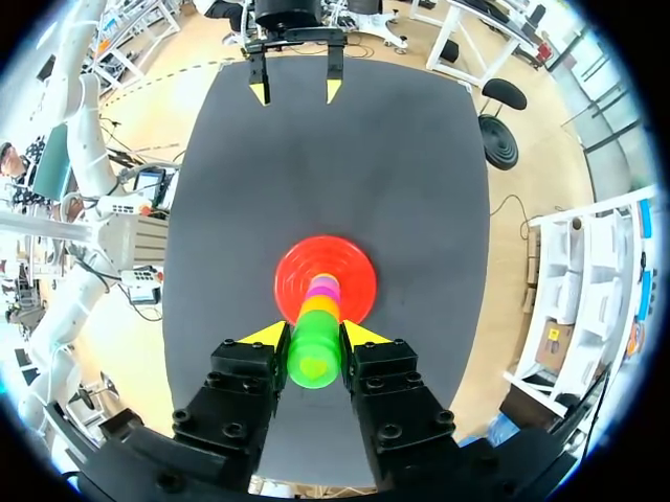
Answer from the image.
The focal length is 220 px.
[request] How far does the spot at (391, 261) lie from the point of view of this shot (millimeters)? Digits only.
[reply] 367
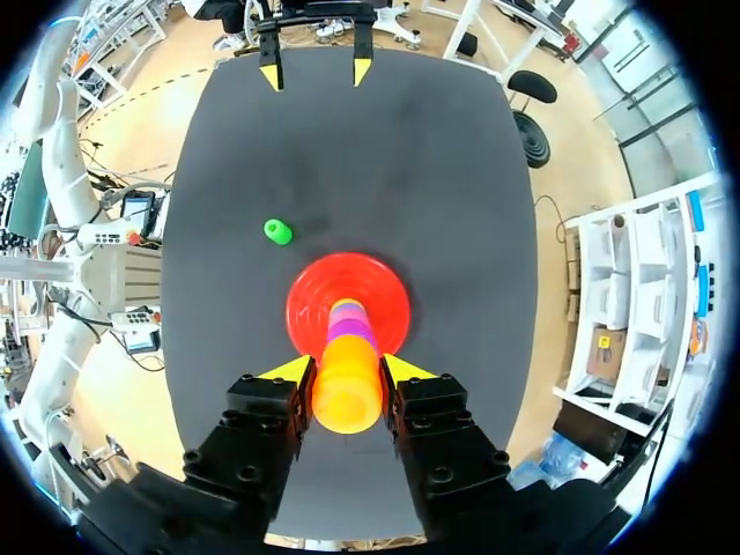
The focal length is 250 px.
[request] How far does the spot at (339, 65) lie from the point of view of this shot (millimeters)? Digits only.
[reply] 359
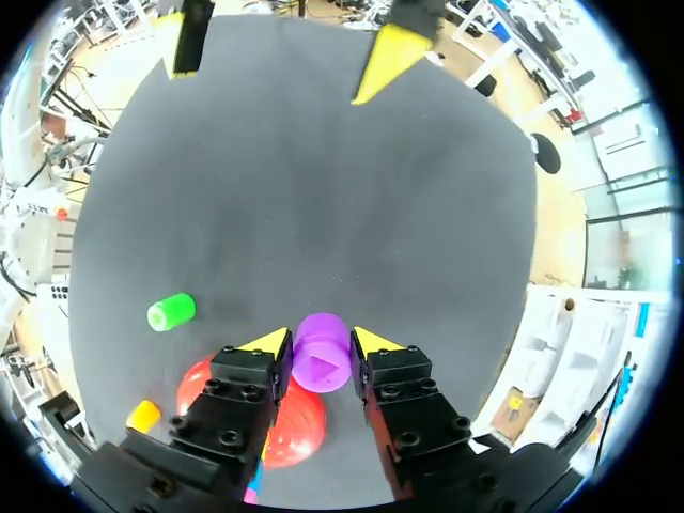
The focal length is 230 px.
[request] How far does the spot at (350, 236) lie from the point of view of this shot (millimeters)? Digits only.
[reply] 211
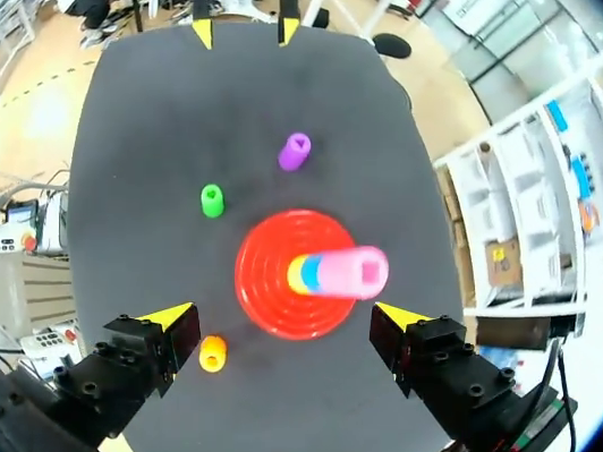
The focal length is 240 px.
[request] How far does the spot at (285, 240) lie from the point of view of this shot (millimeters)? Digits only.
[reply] 294
